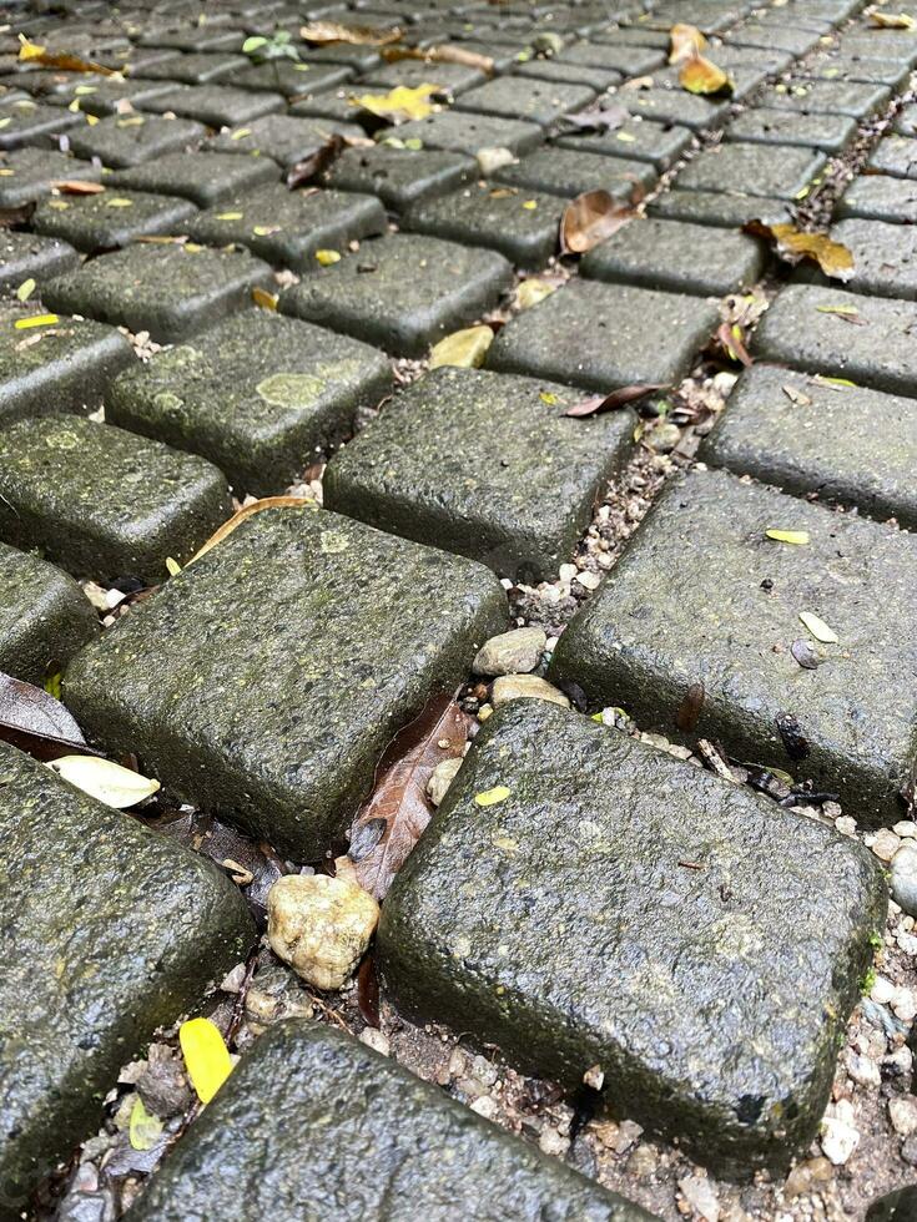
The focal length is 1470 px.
the square paving stone @ <638, 932> depth from viewpoint (mm) = 309
the square paving stone @ <638, 932> ↔ the yellow leaf fragment @ <205, 1056> distance (mm) = 94
measured depth of the yellow leaf fragment @ <205, 1056> (mm) = 306
